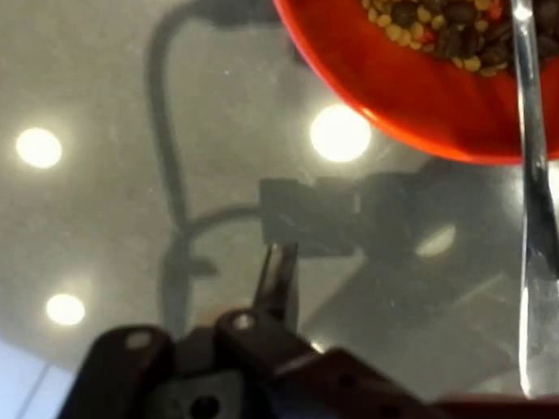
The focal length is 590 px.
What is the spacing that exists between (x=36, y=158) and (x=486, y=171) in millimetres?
170

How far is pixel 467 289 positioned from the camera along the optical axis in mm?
249

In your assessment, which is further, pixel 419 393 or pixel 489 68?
pixel 419 393

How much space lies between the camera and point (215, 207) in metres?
0.238

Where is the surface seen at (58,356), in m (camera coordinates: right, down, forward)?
(-0.098, 0.066, 0.280)

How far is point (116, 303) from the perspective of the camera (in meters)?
0.264

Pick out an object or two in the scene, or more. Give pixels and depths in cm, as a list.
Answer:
- metal utensil (535, 150): 15.7 cm

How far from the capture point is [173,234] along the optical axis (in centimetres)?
24.6

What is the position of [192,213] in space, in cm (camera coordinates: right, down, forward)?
(-3.4, 0.1, 24.0)

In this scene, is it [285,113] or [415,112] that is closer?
[415,112]

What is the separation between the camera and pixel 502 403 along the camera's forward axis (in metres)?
0.093

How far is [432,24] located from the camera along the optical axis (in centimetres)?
18.5

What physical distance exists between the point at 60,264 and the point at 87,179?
0.043m

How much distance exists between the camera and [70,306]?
0.267m

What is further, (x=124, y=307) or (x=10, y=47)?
(x=124, y=307)

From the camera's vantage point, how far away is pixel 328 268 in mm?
248

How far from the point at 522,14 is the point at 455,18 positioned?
0.86 inches

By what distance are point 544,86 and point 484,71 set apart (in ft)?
0.064
